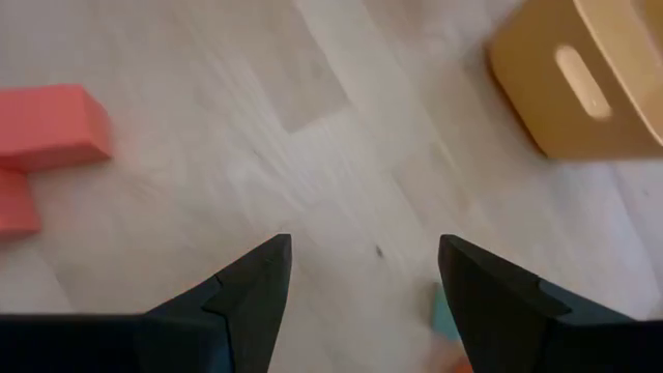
In terms of the image's left and right, which way does the yellow bin at x=574, y=48 go to reach the orange block at x=54, y=119? Left.
From the orange block at x=54, y=119, which vertical direction in the image leads to the yellow bin at x=574, y=48? Say up or down. Up.
